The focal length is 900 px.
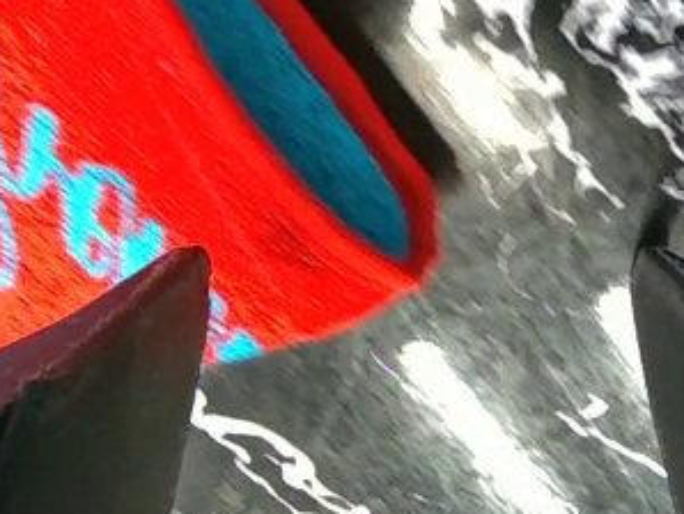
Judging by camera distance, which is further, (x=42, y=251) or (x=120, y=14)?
(x=42, y=251)

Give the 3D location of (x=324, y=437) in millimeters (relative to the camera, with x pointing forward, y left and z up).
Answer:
(206, 3, -39)

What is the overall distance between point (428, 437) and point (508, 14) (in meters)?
0.102

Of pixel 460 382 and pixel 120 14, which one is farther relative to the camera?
pixel 460 382

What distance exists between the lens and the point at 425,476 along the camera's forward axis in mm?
206

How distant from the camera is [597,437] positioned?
182 mm

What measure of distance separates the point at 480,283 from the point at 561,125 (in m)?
0.038

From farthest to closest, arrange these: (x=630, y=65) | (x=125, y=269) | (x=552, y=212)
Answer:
1. (x=125, y=269)
2. (x=552, y=212)
3. (x=630, y=65)

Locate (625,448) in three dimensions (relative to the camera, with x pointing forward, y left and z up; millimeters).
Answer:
(181, -57, -38)

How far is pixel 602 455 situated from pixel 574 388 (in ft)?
0.068

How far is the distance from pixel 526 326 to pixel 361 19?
0.067 metres

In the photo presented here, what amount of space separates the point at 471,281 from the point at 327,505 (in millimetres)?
88

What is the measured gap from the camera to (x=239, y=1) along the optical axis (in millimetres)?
133

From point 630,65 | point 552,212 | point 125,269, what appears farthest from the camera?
point 125,269

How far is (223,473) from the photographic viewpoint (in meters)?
0.228

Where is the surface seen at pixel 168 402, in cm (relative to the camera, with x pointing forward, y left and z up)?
(13.3, 2.4, -2.0)

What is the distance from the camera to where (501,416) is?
7.29 inches

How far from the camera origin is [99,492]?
108mm

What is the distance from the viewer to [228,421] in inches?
8.34

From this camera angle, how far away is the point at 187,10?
0.135 metres

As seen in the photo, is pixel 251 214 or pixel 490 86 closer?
pixel 490 86

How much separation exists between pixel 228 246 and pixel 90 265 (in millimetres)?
30

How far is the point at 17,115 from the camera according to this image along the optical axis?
0.157 metres
